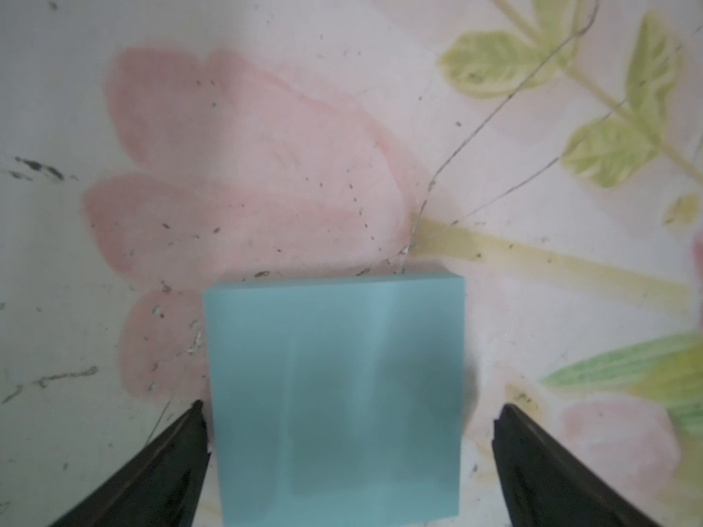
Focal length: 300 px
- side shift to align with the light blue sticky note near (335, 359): 0.5 centimetres to the left
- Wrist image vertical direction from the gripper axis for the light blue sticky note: up
